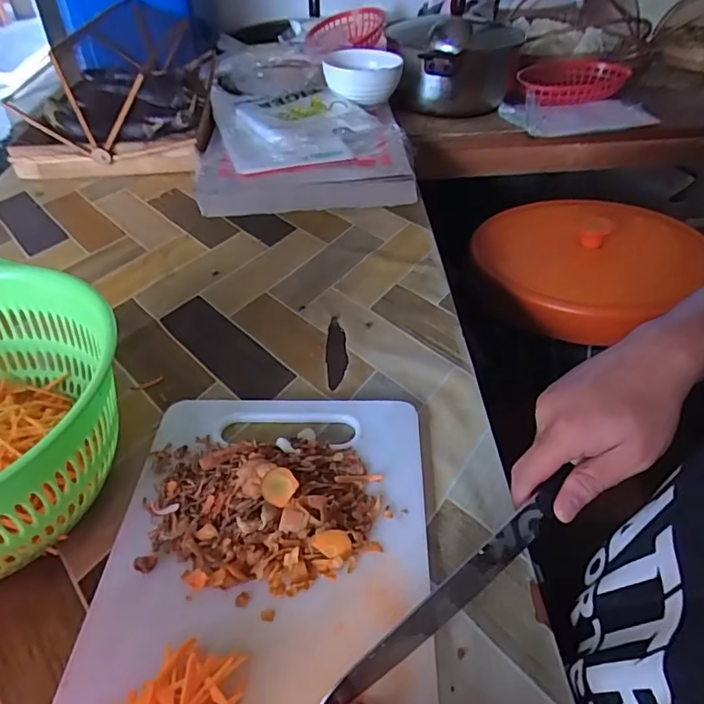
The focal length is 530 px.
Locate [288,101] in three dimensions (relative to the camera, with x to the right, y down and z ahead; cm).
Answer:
(-9.9, -39.0, 82.8)

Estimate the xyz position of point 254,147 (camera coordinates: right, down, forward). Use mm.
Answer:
(-135, -282, 735)

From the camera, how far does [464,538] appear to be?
342 millimetres

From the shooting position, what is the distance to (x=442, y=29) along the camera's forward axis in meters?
0.82

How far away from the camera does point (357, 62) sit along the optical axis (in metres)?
0.86

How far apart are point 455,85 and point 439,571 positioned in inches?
31.10

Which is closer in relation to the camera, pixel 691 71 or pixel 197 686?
pixel 197 686

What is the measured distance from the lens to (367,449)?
389mm

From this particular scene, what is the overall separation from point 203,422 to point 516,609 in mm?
258

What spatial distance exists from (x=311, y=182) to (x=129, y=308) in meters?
0.28

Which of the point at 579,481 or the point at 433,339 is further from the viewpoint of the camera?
the point at 433,339

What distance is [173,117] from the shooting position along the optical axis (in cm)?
83.2

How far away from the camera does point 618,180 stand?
1118mm

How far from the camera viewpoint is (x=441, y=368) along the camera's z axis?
45.9 cm

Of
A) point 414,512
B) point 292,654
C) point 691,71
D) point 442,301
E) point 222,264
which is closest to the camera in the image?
point 292,654

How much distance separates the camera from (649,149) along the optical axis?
3.037 feet

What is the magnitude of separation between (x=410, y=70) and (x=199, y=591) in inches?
31.55

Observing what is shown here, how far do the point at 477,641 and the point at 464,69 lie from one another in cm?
82.5

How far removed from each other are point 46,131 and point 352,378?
1.868ft

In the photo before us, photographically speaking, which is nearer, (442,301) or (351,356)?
(351,356)

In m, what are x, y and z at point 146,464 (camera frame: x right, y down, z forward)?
(-0.148, 0.081, 0.380)

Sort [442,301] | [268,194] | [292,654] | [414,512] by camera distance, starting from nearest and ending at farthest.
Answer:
1. [292,654]
2. [414,512]
3. [442,301]
4. [268,194]

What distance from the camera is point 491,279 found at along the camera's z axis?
737 millimetres
